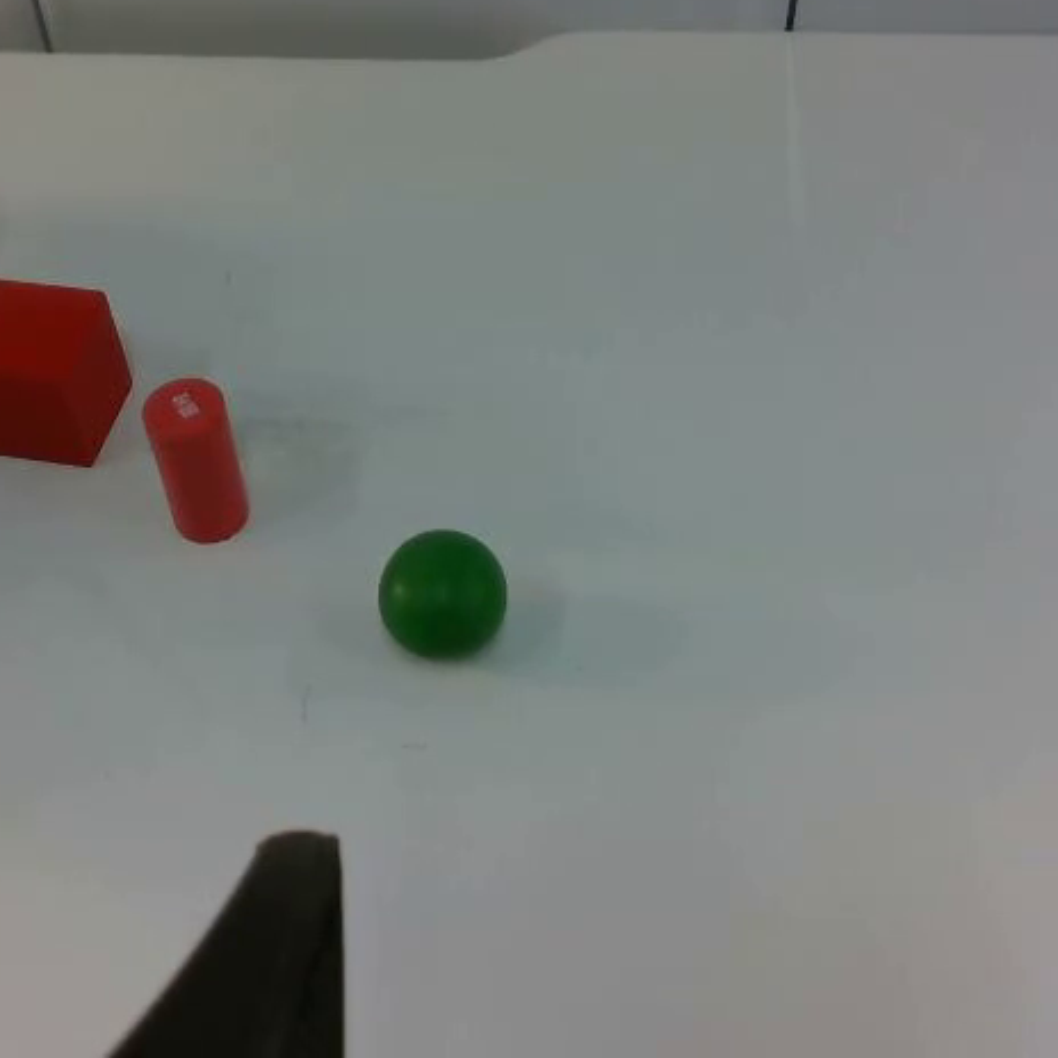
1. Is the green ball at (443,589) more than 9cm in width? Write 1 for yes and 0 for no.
0
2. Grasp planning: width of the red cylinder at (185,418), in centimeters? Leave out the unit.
2.7
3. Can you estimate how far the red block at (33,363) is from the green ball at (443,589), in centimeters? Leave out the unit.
17.8
